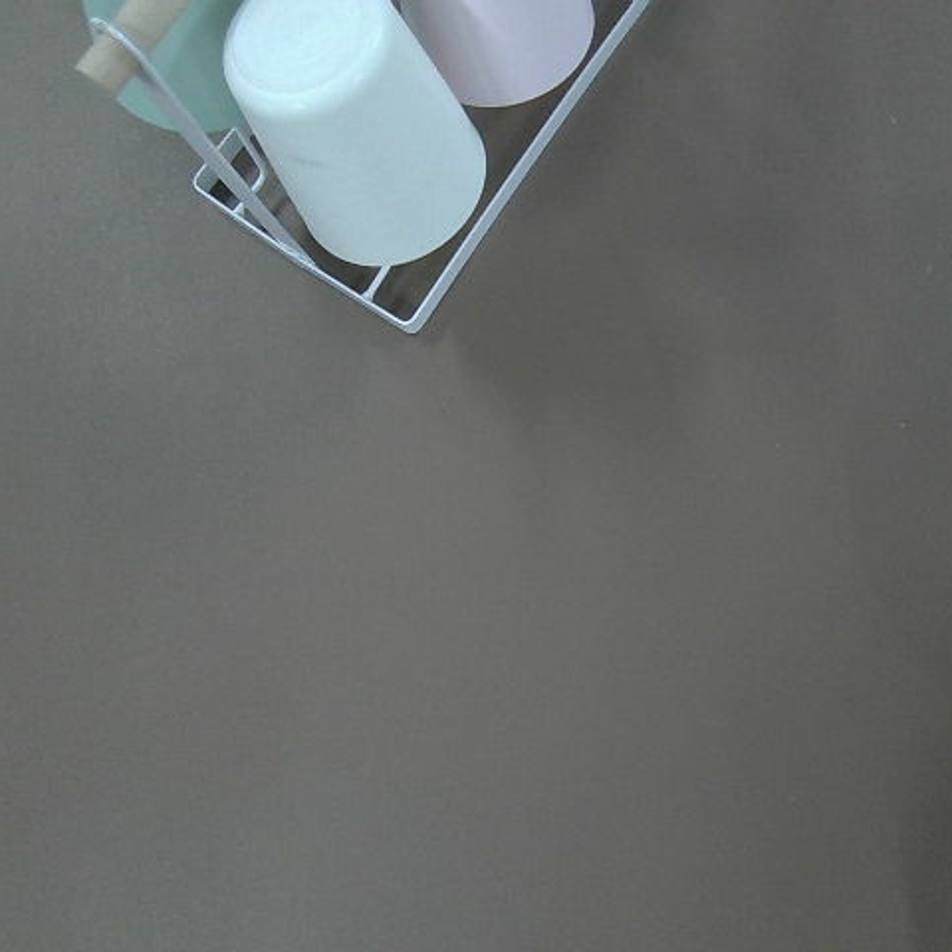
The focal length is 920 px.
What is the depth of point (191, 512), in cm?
43.2
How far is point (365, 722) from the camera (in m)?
0.411
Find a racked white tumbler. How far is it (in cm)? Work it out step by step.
Pixel: (371, 147)
Endpoints: (273, 166), (433, 68)
Apparent size = √((433 - 273)² + (166 - 68)²) = 188 px
Physical size ≈ 6.3 cm
Depth = focal length · physical size / apparent size = 920 · 6.3 / 188 = 30.8 cm
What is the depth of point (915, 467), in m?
0.408
